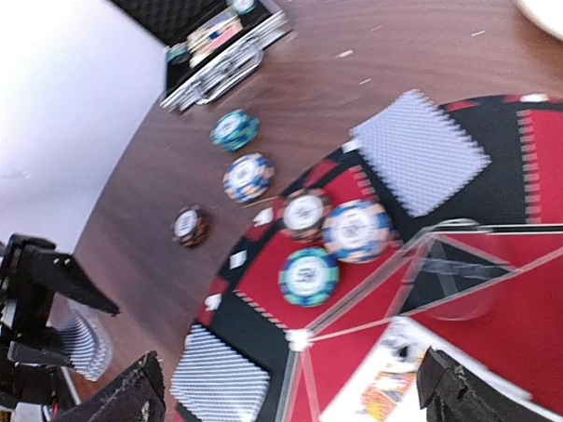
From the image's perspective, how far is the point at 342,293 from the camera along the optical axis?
0.659 feet

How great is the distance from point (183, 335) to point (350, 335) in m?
0.155

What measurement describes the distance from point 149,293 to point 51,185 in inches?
13.78

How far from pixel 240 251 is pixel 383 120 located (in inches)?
6.25

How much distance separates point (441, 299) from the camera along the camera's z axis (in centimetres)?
16.2

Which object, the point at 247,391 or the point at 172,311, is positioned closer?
the point at 247,391

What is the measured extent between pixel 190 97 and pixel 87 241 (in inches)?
11.25

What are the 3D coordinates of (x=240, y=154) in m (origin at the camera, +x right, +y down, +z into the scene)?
(-0.042, -0.057, 0.318)

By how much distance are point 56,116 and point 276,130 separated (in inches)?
16.60

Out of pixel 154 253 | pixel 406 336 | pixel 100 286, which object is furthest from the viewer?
pixel 100 286

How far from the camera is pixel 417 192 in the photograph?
0.646ft

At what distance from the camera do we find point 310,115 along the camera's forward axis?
0.287 m

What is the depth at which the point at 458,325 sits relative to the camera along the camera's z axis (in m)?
0.153

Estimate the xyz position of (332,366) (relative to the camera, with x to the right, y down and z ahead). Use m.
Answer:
(0.032, 0.099, 0.183)

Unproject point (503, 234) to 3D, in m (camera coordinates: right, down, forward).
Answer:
(0.133, 0.015, 0.157)

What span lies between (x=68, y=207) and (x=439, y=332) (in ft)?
2.000

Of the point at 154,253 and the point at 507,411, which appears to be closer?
the point at 507,411

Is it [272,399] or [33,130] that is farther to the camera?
[33,130]

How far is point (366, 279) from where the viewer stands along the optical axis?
19.6cm

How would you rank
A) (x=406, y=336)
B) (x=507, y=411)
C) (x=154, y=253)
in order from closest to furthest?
1. (x=507, y=411)
2. (x=406, y=336)
3. (x=154, y=253)

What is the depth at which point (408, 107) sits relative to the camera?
225 mm

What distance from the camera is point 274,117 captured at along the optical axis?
0.314 m

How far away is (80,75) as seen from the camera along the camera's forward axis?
1.454 ft
